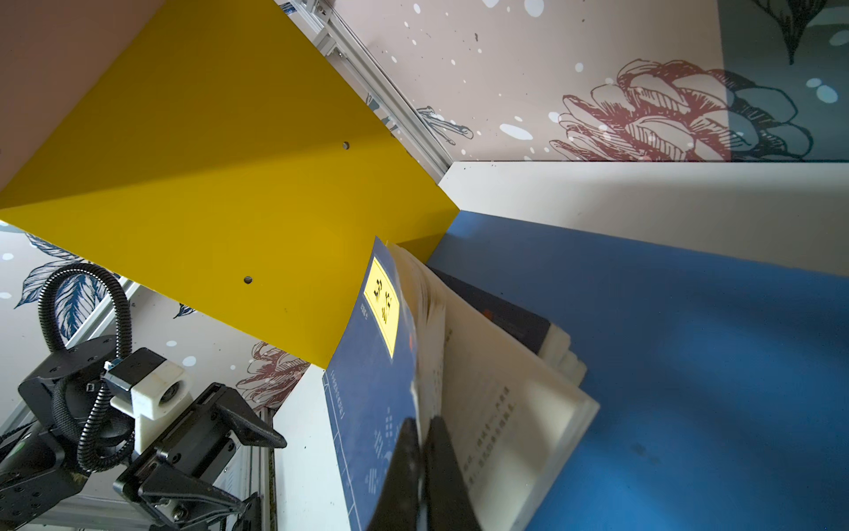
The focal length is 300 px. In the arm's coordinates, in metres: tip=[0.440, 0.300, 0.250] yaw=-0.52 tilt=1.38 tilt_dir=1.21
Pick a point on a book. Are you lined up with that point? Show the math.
Book: at (505, 428)
Where the gripper would land if it went straight down: (481, 463)
Offset right in the picture ~ 0.014 m
Offset up in the picture ~ 0.007 m
Picture right, in the arm's axes = (cos(yaw), sin(yaw)) = (cos(-0.52), sin(-0.52)) = (0.868, -0.497)
Picture up, in the arm's axes = (-sin(yaw), cos(yaw)) = (0.497, 0.868)
Move = offset right * picture right + offset up * picture up = 0.014 * (0.868, -0.497) + 0.007 * (0.497, 0.868) = (0.016, -0.001) m
New position = tip + move = (0.440, 0.300) + (0.016, -0.001) = (0.456, 0.299) m
Distance to move = sqrt(0.016**2 + (-0.001)**2) = 0.016 m
Lined up (within 0.02 m)? 0.016 < 0.02, so yes
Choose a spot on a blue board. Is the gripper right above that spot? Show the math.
Blue board: at (712, 341)
Where the gripper would land if it went straight down: (481, 463)
Offset right in the picture ~ 0.090 m
Offset up in the picture ~ 0.036 m
Picture right, in the arm's axes = (cos(yaw), sin(yaw)) = (cos(-0.52), sin(-0.52)) = (0.868, -0.497)
Picture up, in the arm's axes = (-sin(yaw), cos(yaw)) = (0.497, 0.868)
Move = offset right * picture right + offset up * picture up = 0.090 * (0.868, -0.497) + 0.036 * (0.497, 0.868) = (0.096, -0.013) m
New position = tip + move = (0.440, 0.300) + (0.096, -0.013) = (0.536, 0.287) m
Distance to move = sqrt(0.096**2 + (-0.013)**2) = 0.097 m
Lined up (within 0.02 m)? 0.097 >= 0.02, so no
